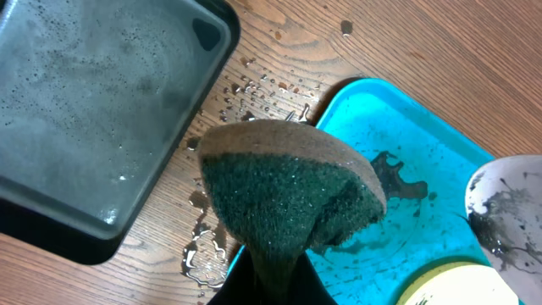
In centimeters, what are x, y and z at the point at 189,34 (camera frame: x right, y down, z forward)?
(-7.7, -11.1, 25.6)

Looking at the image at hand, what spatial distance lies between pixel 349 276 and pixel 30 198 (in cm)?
36.0

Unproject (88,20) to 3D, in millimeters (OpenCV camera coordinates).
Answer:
(-163, -118, 242)

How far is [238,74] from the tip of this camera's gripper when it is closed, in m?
0.216

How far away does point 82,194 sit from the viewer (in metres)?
0.274

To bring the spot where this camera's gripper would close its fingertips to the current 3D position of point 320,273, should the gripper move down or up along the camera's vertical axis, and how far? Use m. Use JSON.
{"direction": "down", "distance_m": 0.115}

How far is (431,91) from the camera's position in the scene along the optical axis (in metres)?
0.312

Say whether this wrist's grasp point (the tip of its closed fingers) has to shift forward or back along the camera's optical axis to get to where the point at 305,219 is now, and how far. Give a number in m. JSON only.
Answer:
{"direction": "back", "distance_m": 0.021}

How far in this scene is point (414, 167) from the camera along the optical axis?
12.81 inches

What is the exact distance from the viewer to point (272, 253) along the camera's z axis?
0.071 meters

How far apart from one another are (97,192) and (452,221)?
1.371ft

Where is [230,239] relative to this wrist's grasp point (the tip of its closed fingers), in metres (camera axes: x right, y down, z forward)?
(-0.046, 0.065, 0.220)

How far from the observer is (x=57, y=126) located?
0.257 meters

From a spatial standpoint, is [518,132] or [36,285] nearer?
[36,285]

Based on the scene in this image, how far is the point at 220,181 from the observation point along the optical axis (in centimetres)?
7.6

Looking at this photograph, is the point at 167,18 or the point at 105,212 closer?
the point at 167,18

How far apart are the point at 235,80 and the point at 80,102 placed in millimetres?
146

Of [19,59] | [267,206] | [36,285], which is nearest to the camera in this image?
[267,206]

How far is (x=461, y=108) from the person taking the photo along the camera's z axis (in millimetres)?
322

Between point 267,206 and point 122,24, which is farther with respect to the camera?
point 122,24

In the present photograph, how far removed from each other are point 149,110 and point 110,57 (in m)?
0.058

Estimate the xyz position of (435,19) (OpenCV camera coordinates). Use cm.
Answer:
(17.7, -14.5, 29.5)

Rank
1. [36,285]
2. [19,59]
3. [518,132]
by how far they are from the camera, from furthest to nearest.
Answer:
[518,132], [36,285], [19,59]

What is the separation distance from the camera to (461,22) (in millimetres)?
300

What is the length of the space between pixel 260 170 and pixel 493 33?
37.3cm

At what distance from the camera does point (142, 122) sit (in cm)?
26.7

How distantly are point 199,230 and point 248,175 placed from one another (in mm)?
259
